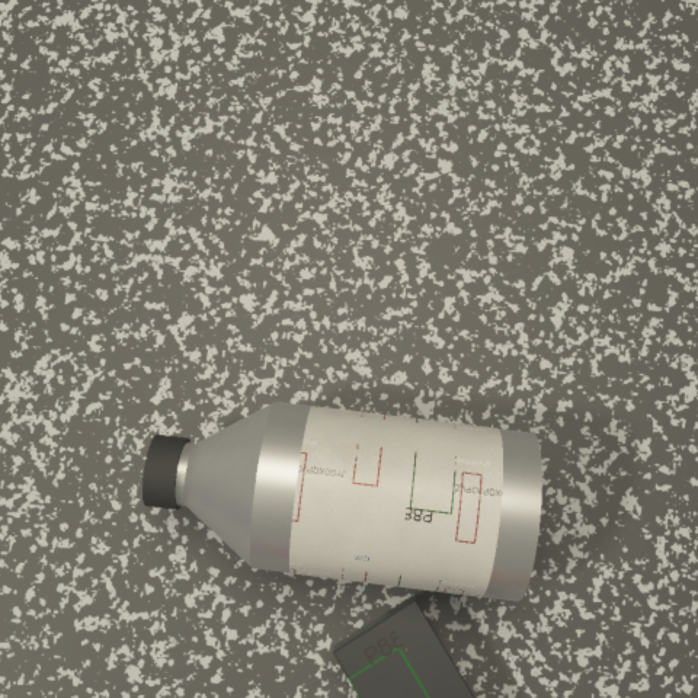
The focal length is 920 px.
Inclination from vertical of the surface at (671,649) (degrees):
90°
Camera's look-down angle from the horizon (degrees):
79°
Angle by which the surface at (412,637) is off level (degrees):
0°
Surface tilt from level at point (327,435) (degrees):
37°
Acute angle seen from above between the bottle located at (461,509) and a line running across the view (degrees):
7°
